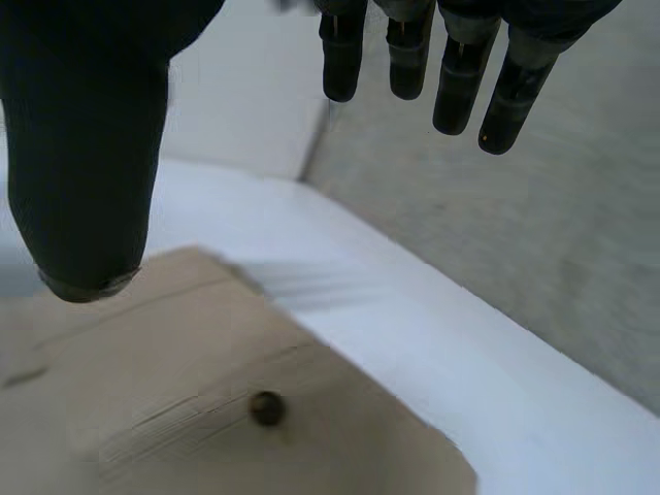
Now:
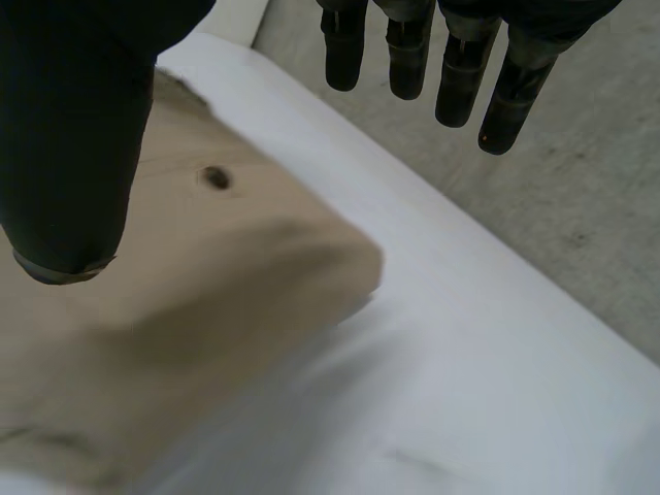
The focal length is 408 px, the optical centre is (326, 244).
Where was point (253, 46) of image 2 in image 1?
[302, 180]
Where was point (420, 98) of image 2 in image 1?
[477, 219]
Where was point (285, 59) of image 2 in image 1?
[332, 188]
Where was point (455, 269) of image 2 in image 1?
[557, 449]
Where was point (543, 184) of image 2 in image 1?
[645, 309]
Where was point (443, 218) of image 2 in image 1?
[526, 360]
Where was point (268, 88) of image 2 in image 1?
[316, 225]
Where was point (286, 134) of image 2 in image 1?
[336, 283]
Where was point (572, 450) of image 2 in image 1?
out of view
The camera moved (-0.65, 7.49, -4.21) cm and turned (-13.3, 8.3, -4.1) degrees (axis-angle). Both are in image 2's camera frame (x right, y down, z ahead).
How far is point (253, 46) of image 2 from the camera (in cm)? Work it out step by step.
In image 1: (302, 180)
Lens distortion: small
With the camera's turn undone = (302, 180) rotated by (13.3, -8.3, 4.1) degrees = (246, 71)
Parallax in y = 71 - 46 = 25 px
Pixels from centre = 71 - 244 = -173 px
Depth = (focal length * move down - pixels from centre * move ahead) / parallax = (408 * 7.49 - (-173) * (-4.21)) / 25 = (3055.92 - 728.33) / 25 = 2327.59 / 25 = 93.1 cm
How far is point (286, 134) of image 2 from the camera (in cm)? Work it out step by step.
In image 1: (336, 283)
Lens distortion: small
With the camera's turn undone = (336, 283) rotated by (13.3, -8.3, 4.1) degrees = (277, 186)
Parallax in y = 186 - 134 = 52 px
Pixels from centre = 186 - 244 = -58 px
Depth = (focal length * move down - pixels from centre * move ahead) / parallax = (408 * 7.49 - (-58) * (-4.21)) / 52 = (3055.92 - 244.18) / 52 = 2811.74 / 52 = 54.1 cm
